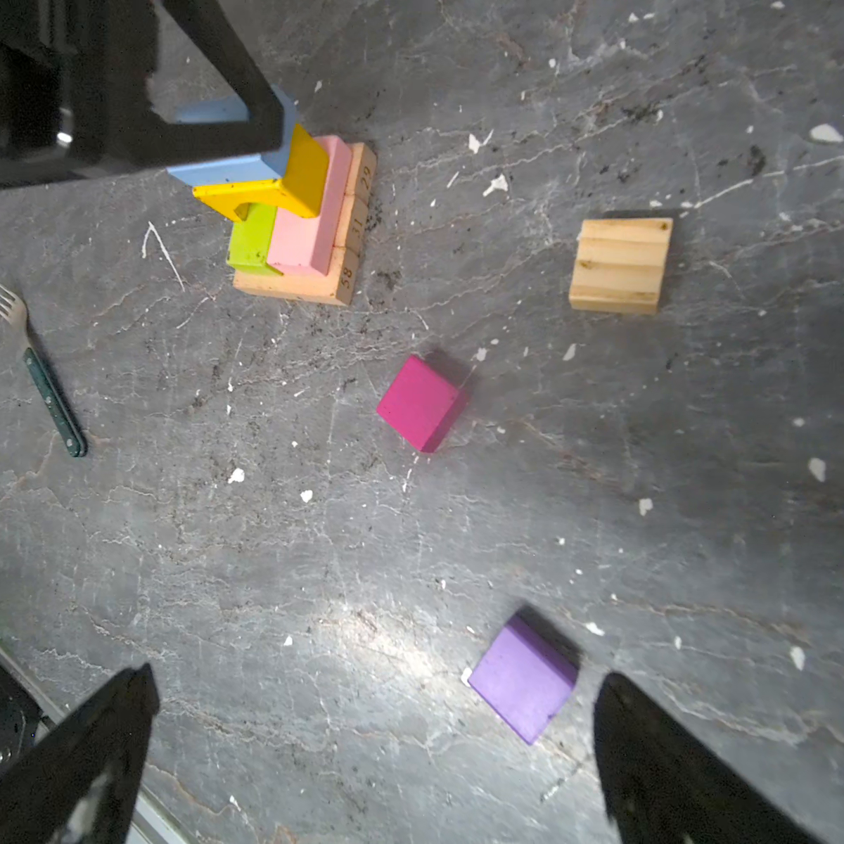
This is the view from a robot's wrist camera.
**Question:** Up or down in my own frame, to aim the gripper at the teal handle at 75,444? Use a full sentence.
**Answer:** In the gripper's own frame, pointing straight at the teal handle at 75,444 requires the gripper to move down.

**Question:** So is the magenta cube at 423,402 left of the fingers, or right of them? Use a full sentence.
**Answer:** The magenta cube at 423,402 is positioned to the gripper's right.

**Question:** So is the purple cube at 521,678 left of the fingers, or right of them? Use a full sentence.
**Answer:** The purple cube at 521,678 is positioned to the gripper's right.

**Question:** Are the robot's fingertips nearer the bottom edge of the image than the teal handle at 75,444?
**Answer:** Yes.

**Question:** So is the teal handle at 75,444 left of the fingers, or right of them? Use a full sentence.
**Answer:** The teal handle is positioned to the gripper's left.

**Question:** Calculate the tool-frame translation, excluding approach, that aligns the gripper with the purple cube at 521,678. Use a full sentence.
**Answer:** The alignment correction needed for the purple cube at 521,678 in gripper coordinates is 57 mm to the right and 72 mm down.

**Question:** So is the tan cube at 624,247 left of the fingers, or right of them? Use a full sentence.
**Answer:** The tan cube at 624,247 is positioned to the gripper's right.

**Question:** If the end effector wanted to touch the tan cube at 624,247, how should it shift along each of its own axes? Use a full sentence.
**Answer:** Measured from the fingertips in gripper coordinates, the tan cube at 624,247 lies 94 mm to the right, 64 mm up and 118 mm forward.

